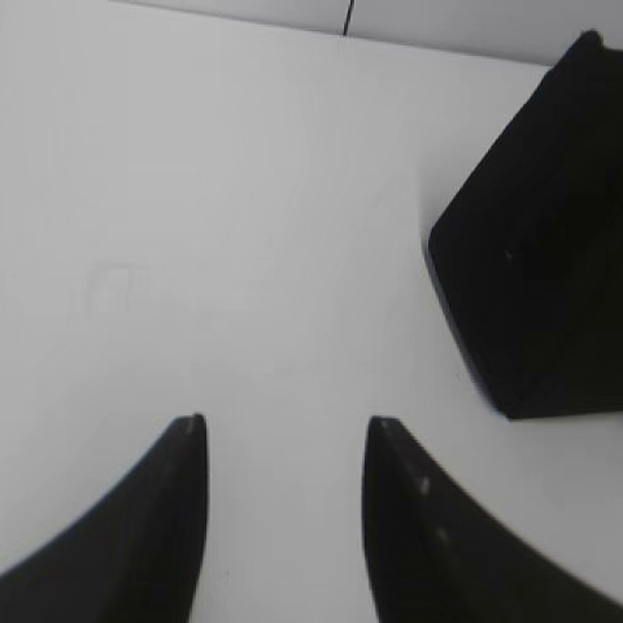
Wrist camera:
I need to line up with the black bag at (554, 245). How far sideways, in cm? Looks like 13.4 cm to the right.
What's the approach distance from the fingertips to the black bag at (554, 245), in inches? I'd say 8.1 in.
